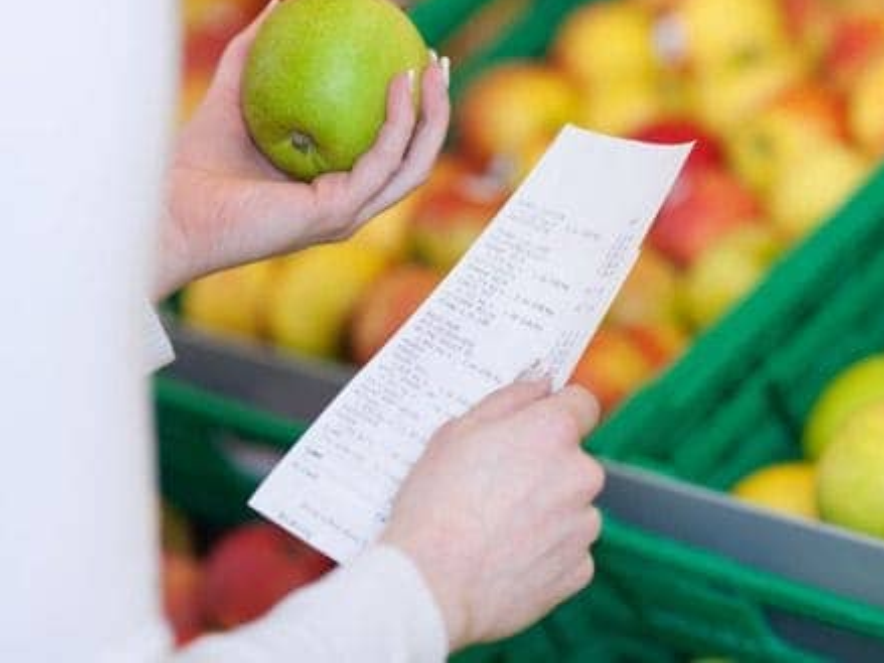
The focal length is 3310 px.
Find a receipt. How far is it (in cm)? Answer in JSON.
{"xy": [476, 333], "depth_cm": 123.0}
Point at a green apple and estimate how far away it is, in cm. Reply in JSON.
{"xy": [325, 77], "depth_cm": 130.8}
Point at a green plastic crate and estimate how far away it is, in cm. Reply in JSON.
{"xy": [854, 277], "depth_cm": 168.2}
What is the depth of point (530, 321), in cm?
122.5
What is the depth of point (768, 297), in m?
1.630
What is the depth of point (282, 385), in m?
1.737
